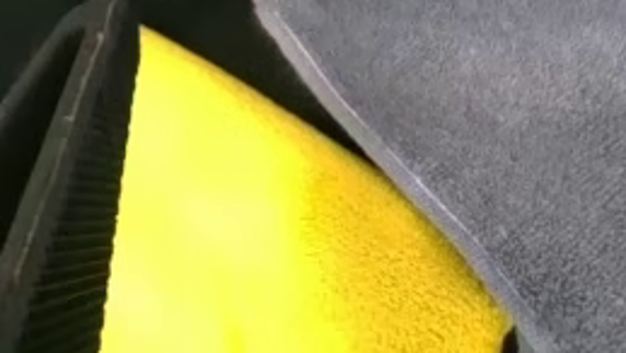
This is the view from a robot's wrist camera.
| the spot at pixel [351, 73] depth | 22.7 cm |
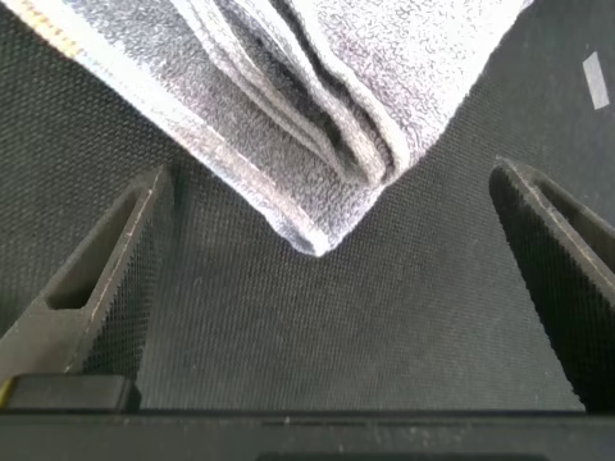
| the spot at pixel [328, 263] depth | 15.4 cm |
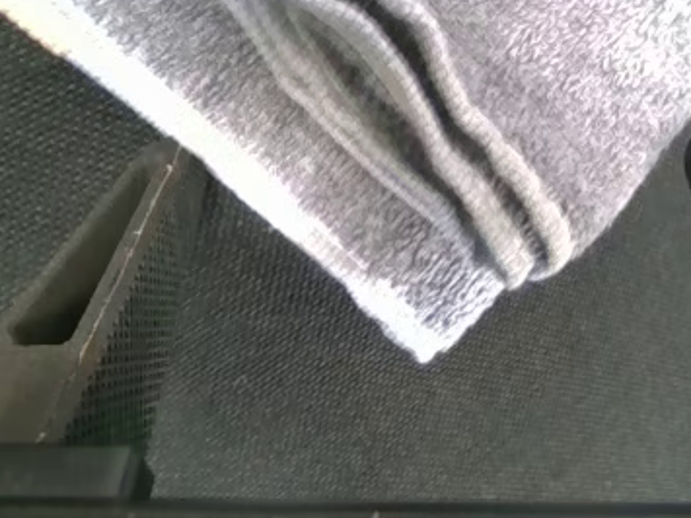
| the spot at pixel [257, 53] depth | 10.7 cm |
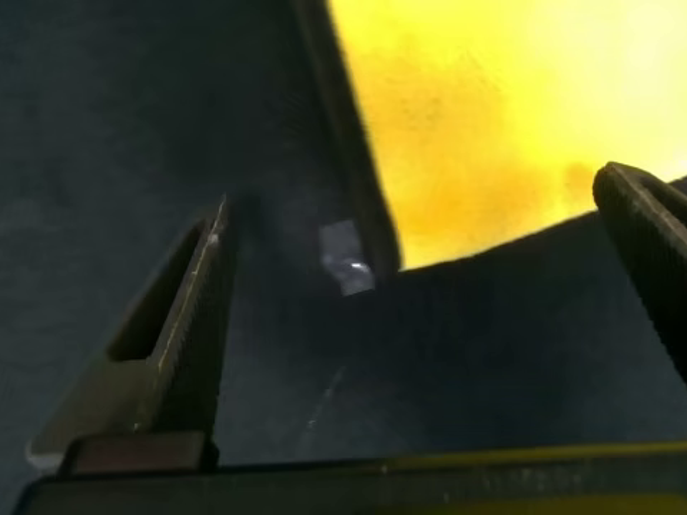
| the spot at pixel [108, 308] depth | 14.1 cm |
